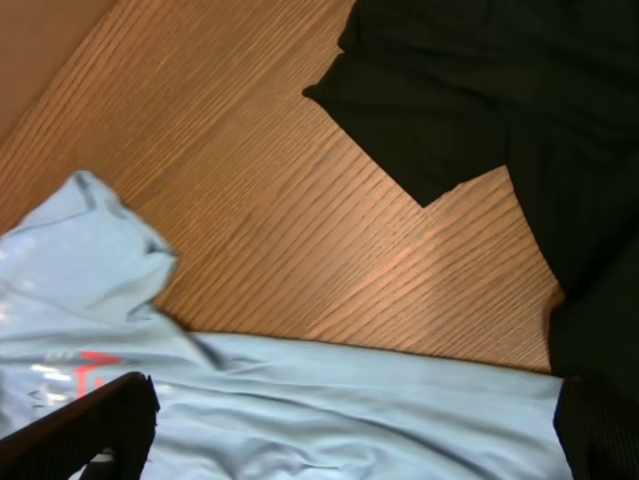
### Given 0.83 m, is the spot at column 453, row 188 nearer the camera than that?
Yes

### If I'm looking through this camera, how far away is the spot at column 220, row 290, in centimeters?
43.6 cm

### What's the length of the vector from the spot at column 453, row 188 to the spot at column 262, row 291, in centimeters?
20.1 cm

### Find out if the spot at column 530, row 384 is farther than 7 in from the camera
Yes

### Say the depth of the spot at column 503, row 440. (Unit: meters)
0.359 m

